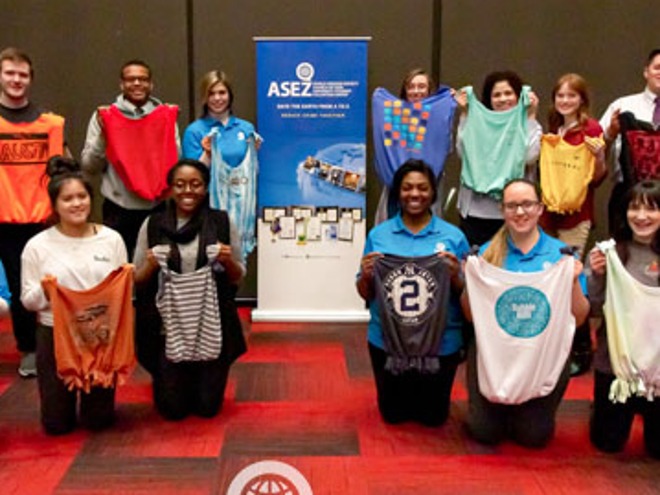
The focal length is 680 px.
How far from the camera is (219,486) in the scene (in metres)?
2.54

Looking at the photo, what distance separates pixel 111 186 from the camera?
3973 mm

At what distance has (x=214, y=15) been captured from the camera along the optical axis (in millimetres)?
5082

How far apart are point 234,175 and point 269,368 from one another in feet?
4.16

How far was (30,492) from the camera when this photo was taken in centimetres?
248

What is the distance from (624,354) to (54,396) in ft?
7.74

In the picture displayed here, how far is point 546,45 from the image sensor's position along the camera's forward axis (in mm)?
5164

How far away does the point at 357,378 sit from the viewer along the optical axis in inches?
148

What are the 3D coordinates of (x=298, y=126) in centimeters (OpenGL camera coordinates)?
(-22, 85, -474)

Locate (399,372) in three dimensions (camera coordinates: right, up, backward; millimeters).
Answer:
(302, -544, -2983)

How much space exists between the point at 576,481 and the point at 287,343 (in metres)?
2.20

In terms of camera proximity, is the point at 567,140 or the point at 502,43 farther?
the point at 502,43

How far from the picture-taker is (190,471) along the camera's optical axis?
2.65 meters

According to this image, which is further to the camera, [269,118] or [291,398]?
[269,118]

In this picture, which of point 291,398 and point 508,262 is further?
point 291,398

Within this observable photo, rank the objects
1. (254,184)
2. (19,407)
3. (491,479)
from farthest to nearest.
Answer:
(254,184), (19,407), (491,479)

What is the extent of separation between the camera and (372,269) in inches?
116

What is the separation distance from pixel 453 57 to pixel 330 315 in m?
2.16

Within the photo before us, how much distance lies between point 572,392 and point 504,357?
1.01 meters

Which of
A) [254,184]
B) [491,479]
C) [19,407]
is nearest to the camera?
[491,479]

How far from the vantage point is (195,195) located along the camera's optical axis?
3.03 m

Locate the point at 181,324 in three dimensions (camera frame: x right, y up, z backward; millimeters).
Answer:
(-669, -345, -3029)

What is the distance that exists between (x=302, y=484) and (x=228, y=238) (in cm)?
115
